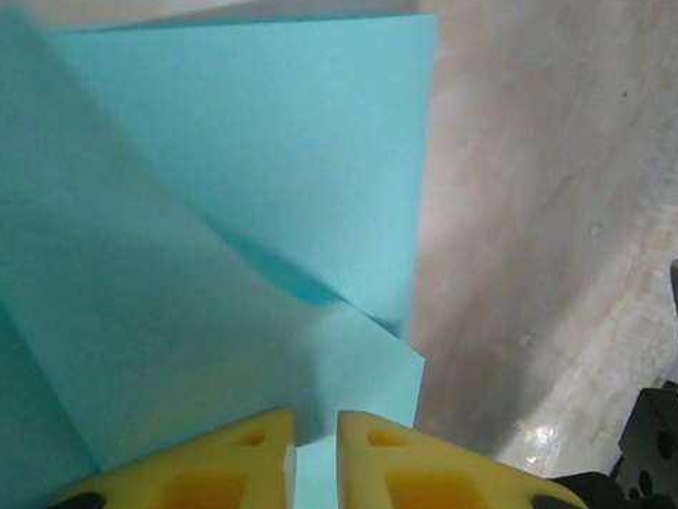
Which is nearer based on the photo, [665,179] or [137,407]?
[137,407]

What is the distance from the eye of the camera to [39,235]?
2.17 inches

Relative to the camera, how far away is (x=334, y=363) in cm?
9.9

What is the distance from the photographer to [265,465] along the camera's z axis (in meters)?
0.07

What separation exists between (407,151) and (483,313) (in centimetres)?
6.4

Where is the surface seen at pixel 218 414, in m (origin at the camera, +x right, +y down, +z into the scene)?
(-0.018, 0.023, 0.081)

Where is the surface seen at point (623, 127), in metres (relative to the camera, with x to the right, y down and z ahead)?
(0.096, -0.043, 0.191)

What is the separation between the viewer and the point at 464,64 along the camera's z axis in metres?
0.10

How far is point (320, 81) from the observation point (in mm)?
78

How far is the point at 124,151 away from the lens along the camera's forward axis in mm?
59

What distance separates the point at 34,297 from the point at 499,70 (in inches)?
3.87

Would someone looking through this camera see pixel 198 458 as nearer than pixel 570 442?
Yes

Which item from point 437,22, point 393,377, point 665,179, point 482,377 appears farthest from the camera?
point 665,179

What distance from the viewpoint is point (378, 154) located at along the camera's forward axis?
0.305 feet

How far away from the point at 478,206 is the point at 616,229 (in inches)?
4.78

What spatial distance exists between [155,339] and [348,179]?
3.9cm

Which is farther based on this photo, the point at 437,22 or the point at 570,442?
the point at 570,442

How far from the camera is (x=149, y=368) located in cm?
7.1

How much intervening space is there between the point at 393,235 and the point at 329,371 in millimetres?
27

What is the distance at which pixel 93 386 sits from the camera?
65mm

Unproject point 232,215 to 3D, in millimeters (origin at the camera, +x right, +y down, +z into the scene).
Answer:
(-14, -5, 73)

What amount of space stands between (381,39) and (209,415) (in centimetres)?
6.2

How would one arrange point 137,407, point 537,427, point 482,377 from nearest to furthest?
point 137,407
point 482,377
point 537,427
